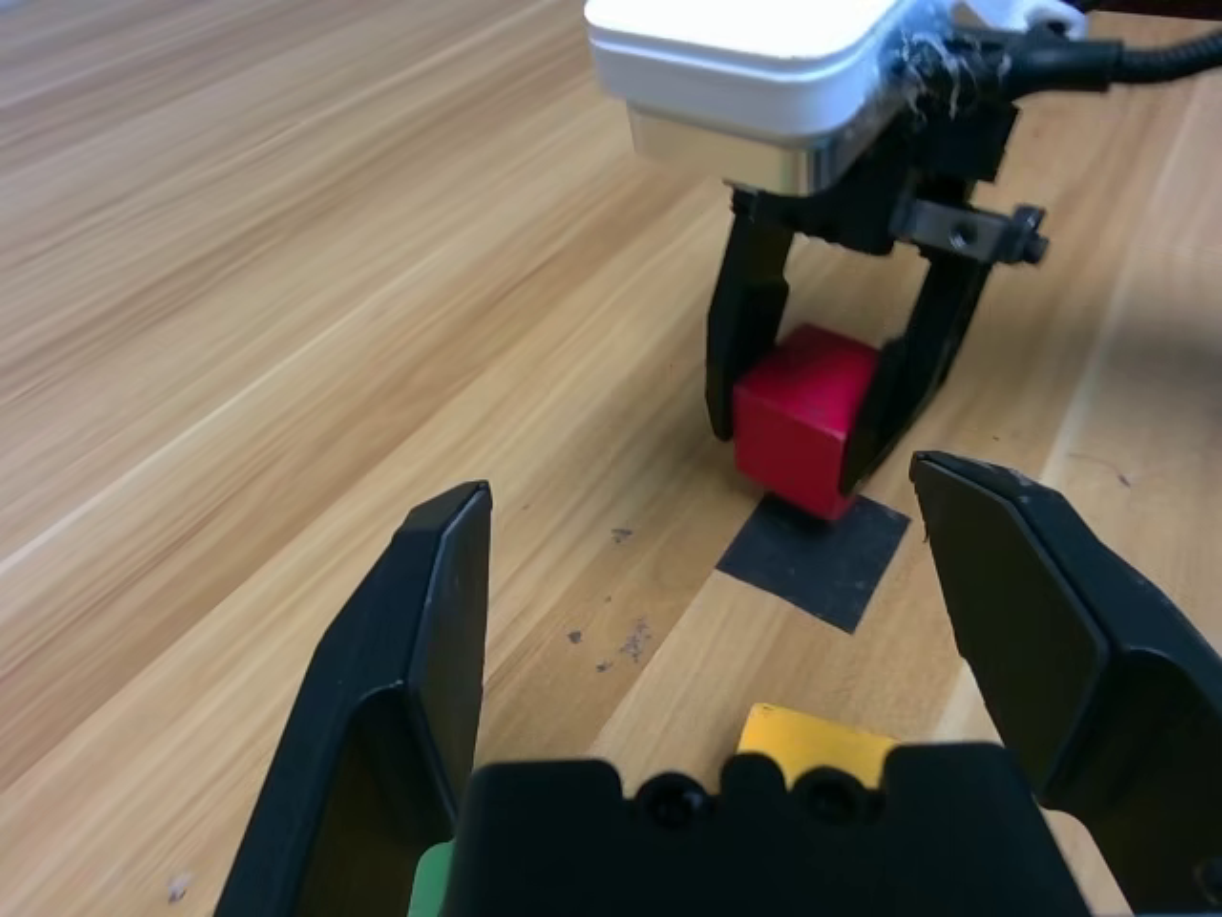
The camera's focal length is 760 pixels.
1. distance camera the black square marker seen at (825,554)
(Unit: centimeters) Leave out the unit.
25.7
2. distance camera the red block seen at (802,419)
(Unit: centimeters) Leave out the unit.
22.7
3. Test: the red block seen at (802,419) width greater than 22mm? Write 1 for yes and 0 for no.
1
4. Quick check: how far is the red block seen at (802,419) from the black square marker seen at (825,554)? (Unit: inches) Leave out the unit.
2.2
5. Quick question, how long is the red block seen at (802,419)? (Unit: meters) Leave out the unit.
0.057
